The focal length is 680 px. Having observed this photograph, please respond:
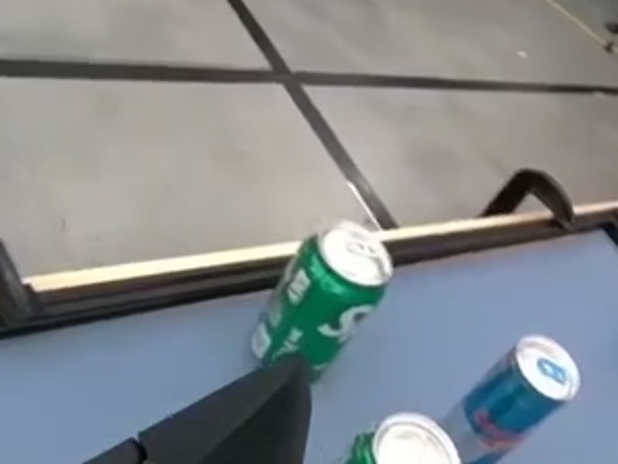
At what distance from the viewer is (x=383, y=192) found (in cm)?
202.6

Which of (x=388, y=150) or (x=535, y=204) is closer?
(x=535, y=204)

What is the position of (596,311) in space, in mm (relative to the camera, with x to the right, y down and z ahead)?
(325, 89, 716)

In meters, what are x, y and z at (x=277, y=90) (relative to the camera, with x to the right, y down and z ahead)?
(-0.083, -0.438, 2.180)

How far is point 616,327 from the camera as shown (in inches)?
27.98

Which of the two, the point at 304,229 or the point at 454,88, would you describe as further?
the point at 454,88

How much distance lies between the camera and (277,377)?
97 mm

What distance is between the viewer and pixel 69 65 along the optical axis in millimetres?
1896

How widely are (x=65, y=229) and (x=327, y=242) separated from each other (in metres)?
1.205

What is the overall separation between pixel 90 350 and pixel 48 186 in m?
1.206

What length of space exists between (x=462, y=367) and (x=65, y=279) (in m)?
0.327

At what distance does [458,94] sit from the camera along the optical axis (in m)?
2.609

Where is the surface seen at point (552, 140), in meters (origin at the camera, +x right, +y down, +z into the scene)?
(1.002, -0.381, 2.660)

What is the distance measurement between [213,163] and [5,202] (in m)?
0.501

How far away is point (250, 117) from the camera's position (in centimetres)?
203.5

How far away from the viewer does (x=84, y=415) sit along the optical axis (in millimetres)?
460

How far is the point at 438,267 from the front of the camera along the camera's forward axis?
66.8 centimetres

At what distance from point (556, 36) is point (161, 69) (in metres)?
2.304

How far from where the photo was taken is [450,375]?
1.906 feet

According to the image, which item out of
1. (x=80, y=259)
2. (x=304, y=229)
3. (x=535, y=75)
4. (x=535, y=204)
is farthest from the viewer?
(x=535, y=75)

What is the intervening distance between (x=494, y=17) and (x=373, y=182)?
169.0 cm

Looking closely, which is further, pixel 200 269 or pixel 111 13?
pixel 111 13

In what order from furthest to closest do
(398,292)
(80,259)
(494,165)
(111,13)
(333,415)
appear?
1. (494,165)
2. (111,13)
3. (80,259)
4. (398,292)
5. (333,415)
